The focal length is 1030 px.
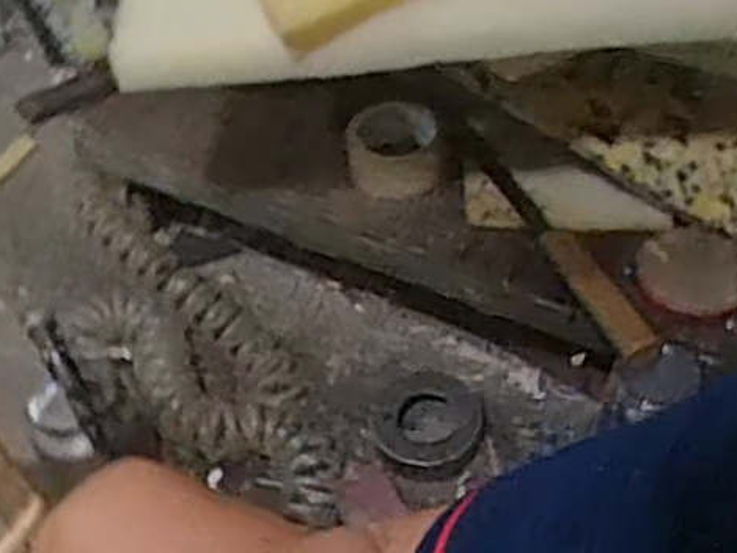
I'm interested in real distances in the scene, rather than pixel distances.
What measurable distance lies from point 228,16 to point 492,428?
0.493m

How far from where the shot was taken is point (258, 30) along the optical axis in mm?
758

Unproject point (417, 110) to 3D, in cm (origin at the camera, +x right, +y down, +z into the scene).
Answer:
(4.8, -16.2, 101.1)

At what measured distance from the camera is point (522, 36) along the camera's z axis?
757 mm

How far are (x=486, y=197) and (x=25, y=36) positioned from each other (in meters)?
0.905

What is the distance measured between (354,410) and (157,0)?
0.476 meters

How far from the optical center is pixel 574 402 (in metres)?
1.067

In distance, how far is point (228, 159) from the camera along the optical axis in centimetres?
103.0

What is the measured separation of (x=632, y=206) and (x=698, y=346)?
0.559 ft

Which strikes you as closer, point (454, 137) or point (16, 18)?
point (454, 137)

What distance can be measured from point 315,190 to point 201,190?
133 mm

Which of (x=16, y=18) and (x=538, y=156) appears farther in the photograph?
(x=16, y=18)

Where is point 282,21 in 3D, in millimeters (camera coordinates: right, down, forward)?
(-85, -252, 1023)

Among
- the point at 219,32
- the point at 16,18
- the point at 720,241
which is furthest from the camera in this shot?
the point at 16,18

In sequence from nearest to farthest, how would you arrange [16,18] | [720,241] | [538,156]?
[720,241] < [538,156] < [16,18]

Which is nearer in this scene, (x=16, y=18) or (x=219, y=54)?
(x=219, y=54)

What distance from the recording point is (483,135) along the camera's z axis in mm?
1011

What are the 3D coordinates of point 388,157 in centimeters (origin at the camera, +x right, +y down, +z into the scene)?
(2.0, -11.6, 101.2)

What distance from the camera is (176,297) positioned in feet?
3.869

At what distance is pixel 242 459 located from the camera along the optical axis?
3.370ft

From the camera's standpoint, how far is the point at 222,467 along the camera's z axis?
102.6 centimetres

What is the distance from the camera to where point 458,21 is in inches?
29.33

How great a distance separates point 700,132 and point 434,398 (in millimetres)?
372
